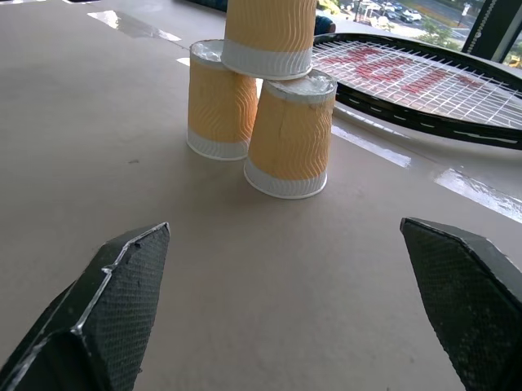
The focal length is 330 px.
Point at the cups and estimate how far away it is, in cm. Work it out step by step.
Position in the image: (285, 134)
Edges: (283, 198), (295, 79)
Size in pixels = sqrt((295 - 283)^2 + (198 - 79)^2) = 120 px
Physical size: about 8.9 cm
Depth = focal length * physical size / size in pixels = 330 * 8.9 / 120 = 24.5 cm
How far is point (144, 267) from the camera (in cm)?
8.3
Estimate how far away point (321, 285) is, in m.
0.197
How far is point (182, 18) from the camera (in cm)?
59.1
